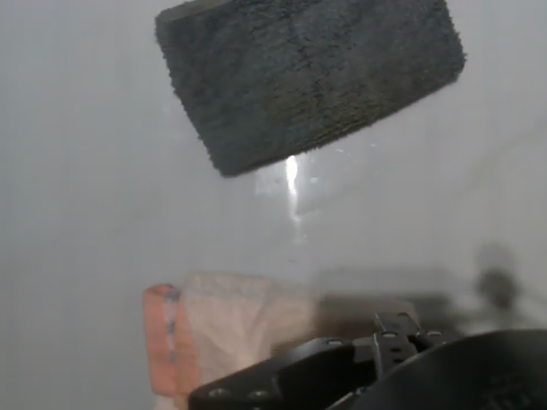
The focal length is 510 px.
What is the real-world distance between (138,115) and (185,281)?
0.13 metres

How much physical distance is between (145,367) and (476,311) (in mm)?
249

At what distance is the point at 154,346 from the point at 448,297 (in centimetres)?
21.1

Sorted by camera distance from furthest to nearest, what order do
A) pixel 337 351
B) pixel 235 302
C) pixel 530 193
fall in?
1. pixel 530 193
2. pixel 235 302
3. pixel 337 351

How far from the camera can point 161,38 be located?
33.2cm

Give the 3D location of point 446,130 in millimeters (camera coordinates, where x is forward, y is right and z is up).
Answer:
(376, 128, 55)

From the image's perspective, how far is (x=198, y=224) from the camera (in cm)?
38.7

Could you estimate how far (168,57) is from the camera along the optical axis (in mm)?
333

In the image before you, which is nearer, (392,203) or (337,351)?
(337,351)

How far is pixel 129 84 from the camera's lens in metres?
0.39

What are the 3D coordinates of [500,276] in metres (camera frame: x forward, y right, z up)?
(0.374, 0.168, -0.053)

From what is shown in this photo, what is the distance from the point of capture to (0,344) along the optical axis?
1.296 feet

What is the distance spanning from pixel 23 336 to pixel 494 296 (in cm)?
34.9

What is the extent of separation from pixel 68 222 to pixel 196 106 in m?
0.14

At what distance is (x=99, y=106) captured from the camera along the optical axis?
1.284ft

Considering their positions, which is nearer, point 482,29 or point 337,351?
point 337,351

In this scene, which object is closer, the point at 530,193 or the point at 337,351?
the point at 337,351

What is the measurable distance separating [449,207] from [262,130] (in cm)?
15.0

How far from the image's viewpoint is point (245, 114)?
1.142 feet

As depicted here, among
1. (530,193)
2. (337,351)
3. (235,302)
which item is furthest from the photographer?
(530,193)

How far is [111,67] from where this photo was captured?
391mm

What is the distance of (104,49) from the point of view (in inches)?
15.41

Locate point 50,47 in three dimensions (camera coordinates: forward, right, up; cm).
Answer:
(39.4, -16.4, 11.7)
